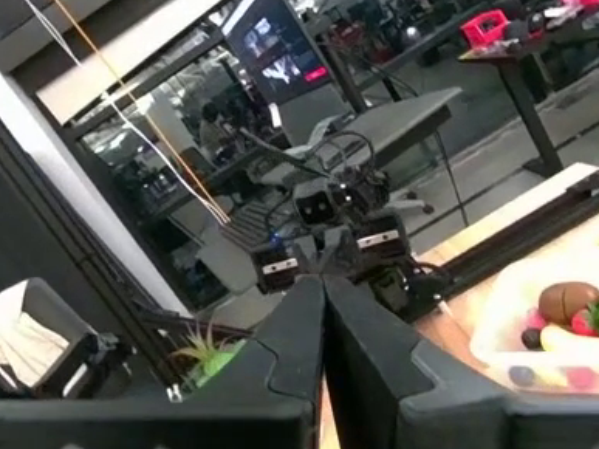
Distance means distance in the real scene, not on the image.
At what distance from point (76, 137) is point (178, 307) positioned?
1460mm

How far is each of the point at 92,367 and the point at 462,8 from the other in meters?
3.556

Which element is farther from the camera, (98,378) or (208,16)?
(208,16)

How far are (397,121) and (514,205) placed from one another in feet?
1.729

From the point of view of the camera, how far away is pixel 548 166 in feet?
8.829

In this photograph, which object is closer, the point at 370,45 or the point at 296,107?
the point at 296,107

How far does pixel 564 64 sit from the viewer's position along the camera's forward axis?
3.643m

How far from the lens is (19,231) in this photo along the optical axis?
3098 millimetres

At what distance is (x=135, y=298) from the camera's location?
2.453 feet

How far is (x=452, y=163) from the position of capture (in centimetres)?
372.6

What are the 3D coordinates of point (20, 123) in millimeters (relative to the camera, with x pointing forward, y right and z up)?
(3327, -1917, 697)

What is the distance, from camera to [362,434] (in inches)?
2.94

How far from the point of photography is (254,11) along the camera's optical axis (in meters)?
1.357

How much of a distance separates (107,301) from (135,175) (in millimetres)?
3087

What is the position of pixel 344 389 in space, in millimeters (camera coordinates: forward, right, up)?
(85, 7, -27)

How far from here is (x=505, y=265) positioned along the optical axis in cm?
76.9

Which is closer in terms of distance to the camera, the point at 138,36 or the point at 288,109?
the point at 288,109
